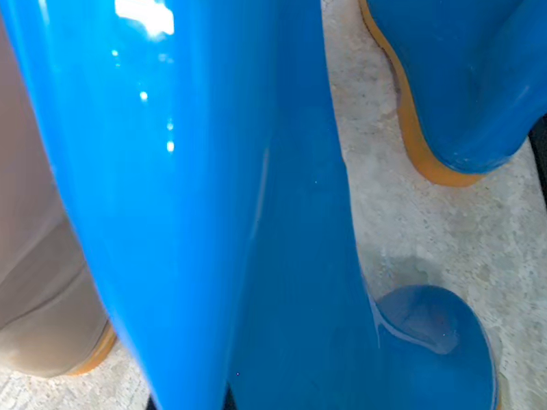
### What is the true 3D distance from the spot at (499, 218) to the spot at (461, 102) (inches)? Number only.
3.5

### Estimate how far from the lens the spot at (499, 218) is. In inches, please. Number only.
15.0

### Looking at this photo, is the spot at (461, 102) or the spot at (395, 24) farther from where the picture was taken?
spot at (395, 24)

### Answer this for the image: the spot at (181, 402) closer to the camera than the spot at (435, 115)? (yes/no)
yes

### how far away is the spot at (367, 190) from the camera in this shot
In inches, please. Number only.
14.6

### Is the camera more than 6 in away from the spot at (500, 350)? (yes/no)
yes

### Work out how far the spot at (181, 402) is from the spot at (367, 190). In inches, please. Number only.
12.3

